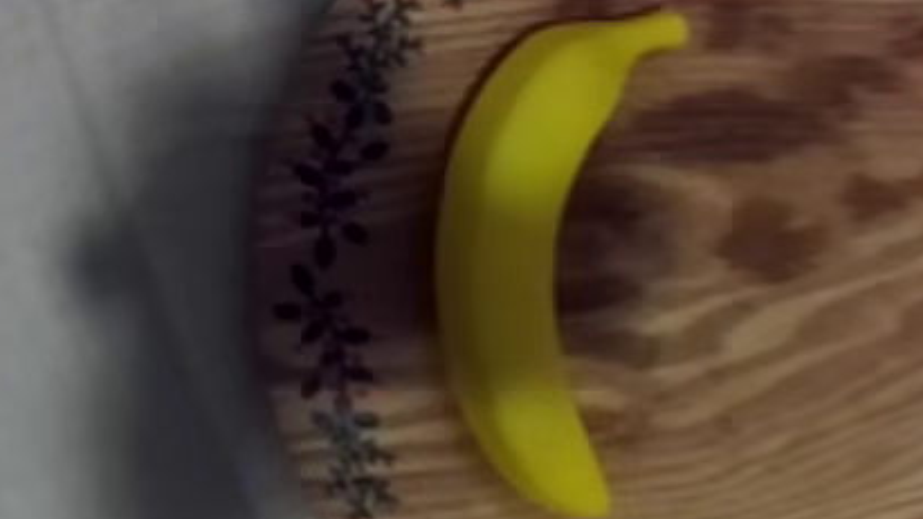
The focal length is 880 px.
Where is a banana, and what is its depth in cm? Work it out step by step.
Position in the image: (513, 277)
Opposite edges: (504, 477), (582, 21)
Span in the image = sqrt((582 - 504)^2 + (477 - 21)^2) = 463 px
Real span: about 12.5 cm
Distance = focal length * real span / span in the image = 880 * 12.5 / 463 = 23.8 cm
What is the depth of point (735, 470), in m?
0.28
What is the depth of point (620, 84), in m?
0.22
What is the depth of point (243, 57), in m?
0.22
